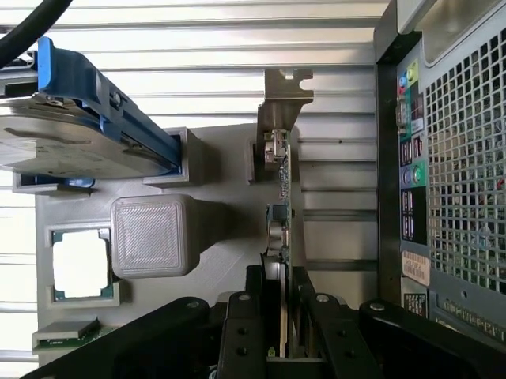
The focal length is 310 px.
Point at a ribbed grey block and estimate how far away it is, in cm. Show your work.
Location: (150, 234)
Endpoints: (153, 195), (157, 276)
Size in the image = sqrt((157 - 153)**2 + (276 - 195)**2) = 81 px
Physical size ~ 2.9 cm
Depth = focal length * physical size / size in the image = 310 * 2.9 / 81 = 11.1 cm
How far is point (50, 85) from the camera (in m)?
0.093
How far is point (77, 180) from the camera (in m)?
0.247
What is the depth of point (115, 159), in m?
0.176
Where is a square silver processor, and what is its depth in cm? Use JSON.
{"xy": [80, 263], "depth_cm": 23.9}
